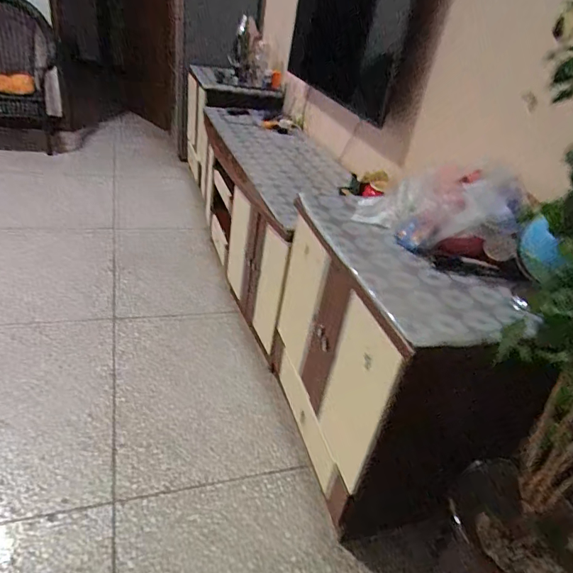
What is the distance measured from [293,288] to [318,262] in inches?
8.36

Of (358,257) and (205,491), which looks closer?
(358,257)

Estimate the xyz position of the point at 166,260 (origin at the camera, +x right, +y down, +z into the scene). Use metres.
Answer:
(-0.633, -0.136, 2.325)

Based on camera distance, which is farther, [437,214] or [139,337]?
[139,337]

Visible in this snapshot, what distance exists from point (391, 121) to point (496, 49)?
46.0 cm

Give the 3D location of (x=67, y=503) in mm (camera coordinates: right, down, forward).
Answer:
(-588, 582, 1187)

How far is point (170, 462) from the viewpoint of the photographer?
52.82 inches

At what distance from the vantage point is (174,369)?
5.457 feet

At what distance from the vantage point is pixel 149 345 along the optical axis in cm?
173.1

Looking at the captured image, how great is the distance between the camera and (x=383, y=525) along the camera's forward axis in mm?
1189

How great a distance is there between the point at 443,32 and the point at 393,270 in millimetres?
1047

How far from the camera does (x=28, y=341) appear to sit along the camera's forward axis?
1.639 m

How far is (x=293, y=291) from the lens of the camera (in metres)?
1.484

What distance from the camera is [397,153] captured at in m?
2.032

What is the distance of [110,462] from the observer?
4.271 ft

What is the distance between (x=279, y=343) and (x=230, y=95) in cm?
144.0

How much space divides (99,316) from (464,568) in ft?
4.919

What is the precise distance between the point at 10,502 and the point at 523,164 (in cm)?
232.7

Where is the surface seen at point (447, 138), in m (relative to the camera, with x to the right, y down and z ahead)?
(0.725, -0.667, 1.994)

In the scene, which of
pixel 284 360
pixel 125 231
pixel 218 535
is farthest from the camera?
pixel 125 231

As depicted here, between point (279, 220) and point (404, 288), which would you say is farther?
point (279, 220)

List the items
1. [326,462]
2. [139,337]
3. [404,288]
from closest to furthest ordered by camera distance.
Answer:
[404,288] → [326,462] → [139,337]

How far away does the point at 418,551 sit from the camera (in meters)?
1.139
